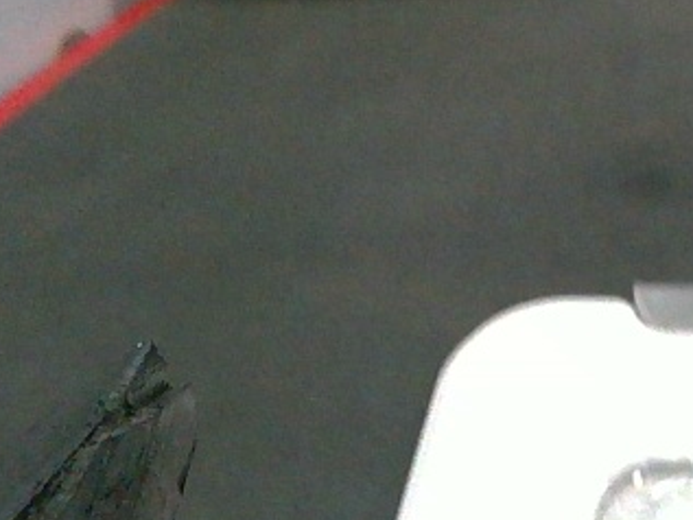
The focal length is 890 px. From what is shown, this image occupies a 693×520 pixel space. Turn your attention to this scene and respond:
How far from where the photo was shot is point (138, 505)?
93mm

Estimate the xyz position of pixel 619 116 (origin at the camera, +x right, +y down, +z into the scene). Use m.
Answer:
(0.196, -0.103, 0.613)

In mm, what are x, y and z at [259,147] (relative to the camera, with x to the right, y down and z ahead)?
(-64, -85, 665)

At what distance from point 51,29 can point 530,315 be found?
0.673 metres

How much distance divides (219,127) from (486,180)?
9.53 inches

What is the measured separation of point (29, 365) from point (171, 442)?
419 mm

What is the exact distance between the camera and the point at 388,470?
386 millimetres

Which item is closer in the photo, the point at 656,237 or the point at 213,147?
the point at 656,237

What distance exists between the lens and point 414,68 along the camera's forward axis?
2.460ft

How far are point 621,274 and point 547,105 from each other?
220mm

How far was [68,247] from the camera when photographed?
589 mm

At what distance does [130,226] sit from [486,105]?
0.271 m

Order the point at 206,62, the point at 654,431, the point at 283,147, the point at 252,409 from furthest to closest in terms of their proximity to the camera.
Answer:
the point at 206,62 → the point at 283,147 → the point at 252,409 → the point at 654,431

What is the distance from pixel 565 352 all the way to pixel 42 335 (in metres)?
0.286

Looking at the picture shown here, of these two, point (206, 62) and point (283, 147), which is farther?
point (206, 62)

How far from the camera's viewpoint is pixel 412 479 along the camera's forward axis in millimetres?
365

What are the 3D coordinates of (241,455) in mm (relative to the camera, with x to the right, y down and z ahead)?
(-45, 86, 408)

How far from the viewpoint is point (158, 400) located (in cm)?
9.7

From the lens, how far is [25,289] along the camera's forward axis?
0.555 metres

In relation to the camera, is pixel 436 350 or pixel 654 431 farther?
pixel 436 350

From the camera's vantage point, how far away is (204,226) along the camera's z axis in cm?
58.1

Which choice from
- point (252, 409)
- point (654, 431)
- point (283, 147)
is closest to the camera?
point (654, 431)

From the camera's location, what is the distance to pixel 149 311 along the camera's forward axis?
0.514 meters
